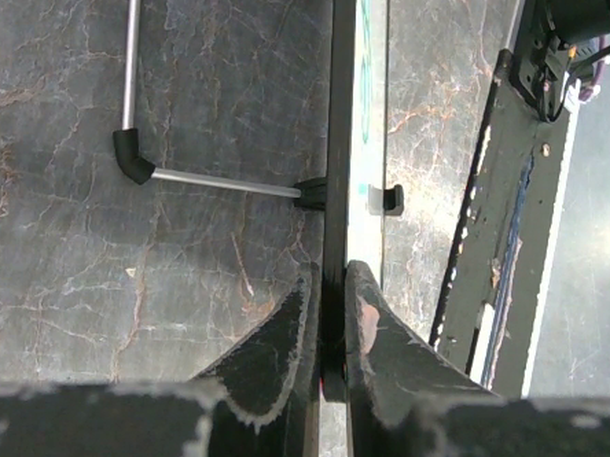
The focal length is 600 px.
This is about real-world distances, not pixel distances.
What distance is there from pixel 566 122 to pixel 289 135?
0.336 metres

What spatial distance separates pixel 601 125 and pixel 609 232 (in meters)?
0.112

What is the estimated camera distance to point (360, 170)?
0.144 metres

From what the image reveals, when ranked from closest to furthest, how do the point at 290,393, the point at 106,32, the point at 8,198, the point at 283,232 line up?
1. the point at 290,393
2. the point at 8,198
3. the point at 106,32
4. the point at 283,232

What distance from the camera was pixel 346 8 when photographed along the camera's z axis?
5.55 inches

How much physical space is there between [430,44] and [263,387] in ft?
1.272

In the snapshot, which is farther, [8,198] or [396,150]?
[396,150]

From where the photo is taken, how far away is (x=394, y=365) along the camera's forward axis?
8.5 cm

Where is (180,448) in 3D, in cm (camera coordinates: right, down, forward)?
(-0.8, 1.4, 3.9)

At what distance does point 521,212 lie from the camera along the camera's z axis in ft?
1.583

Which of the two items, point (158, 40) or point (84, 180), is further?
point (158, 40)

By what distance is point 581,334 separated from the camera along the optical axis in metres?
0.541

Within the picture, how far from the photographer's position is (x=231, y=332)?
303mm

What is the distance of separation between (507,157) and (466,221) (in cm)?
8.0

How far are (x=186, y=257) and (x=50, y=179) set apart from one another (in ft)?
0.232

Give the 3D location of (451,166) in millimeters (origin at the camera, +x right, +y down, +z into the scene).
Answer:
(107, -45, 427)

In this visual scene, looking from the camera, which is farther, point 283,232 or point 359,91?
point 283,232

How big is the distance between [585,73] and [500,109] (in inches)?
6.58

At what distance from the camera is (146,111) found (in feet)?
0.914

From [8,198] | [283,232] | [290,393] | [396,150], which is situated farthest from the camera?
[396,150]

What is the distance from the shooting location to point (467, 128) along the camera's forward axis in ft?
1.455

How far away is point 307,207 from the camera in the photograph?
1.107ft

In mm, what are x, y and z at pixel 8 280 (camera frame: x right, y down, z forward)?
(-115, 20, 240)
